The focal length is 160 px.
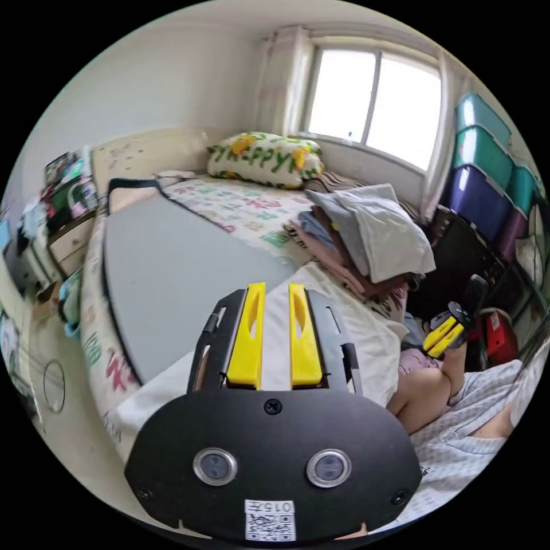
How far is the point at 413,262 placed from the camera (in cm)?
41.0

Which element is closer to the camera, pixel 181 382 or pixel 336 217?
pixel 181 382

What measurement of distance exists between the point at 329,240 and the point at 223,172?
146.0 centimetres

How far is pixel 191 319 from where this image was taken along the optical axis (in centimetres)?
32.1

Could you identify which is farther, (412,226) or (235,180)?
(235,180)

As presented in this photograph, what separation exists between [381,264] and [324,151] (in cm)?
158.4

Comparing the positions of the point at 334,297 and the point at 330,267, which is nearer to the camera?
the point at 334,297

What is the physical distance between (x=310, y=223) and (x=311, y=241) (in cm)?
7.2

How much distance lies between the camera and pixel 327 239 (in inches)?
21.21

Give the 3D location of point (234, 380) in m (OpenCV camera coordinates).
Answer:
(-0.019, 0.043, 0.060)

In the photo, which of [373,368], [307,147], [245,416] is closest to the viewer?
[245,416]

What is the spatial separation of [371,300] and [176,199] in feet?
4.299

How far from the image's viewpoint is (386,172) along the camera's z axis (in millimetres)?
1080

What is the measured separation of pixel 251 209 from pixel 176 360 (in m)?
0.778

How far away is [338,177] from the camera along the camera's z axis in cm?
119.2

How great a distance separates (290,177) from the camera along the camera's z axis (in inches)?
47.25

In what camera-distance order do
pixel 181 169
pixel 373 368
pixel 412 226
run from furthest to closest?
pixel 181 169 > pixel 412 226 > pixel 373 368

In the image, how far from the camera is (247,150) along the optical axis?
46.05 inches

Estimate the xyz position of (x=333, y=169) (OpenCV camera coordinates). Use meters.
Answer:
(0.579, -1.174, 1.385)

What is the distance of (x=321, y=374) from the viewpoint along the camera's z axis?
6.2 cm

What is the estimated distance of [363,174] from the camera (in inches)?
48.80

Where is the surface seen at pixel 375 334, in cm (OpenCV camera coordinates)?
(23.5, 12.7, 33.2)
